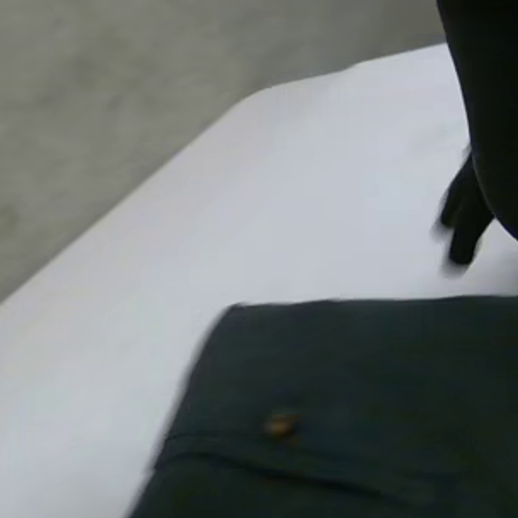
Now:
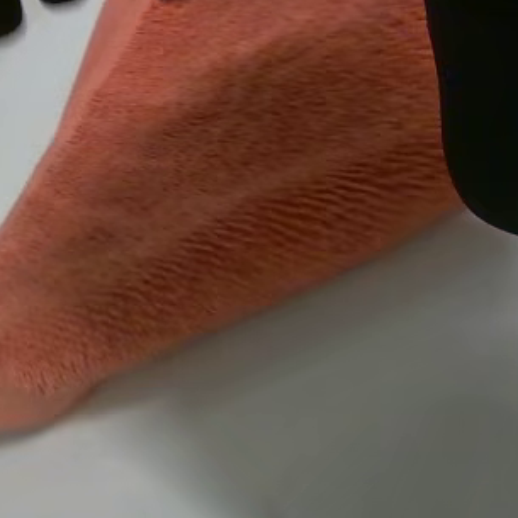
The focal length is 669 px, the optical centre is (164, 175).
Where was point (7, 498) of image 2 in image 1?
out of view
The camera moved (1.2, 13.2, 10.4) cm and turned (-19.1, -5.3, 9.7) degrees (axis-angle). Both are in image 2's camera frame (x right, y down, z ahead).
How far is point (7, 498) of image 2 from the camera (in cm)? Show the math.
In image 1: out of view, so can't triangulate
Depth ~ 16.2 cm
